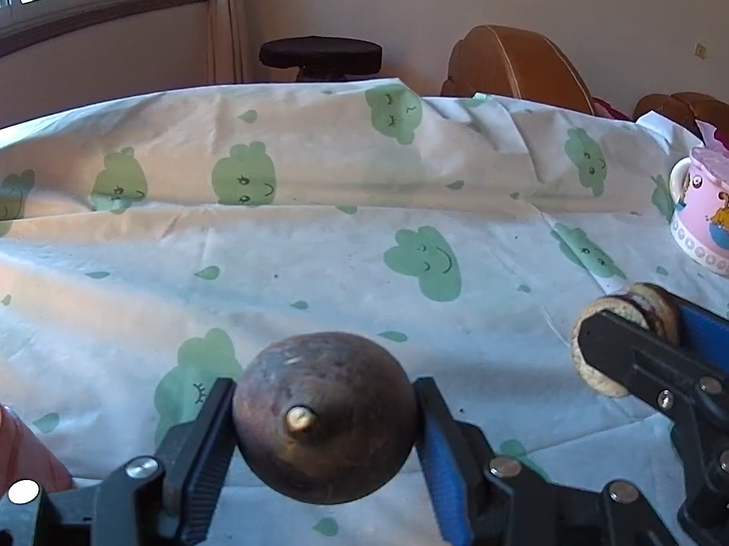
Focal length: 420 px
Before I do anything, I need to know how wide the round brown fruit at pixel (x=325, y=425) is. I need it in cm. Best guess: 4.6 cm.
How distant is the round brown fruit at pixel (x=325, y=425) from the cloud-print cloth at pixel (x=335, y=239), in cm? Roughly 17.4 cm.
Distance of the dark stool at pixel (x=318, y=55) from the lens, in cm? Close to 169.0 cm.
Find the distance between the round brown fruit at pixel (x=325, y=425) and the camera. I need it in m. Maybe 0.087 m.
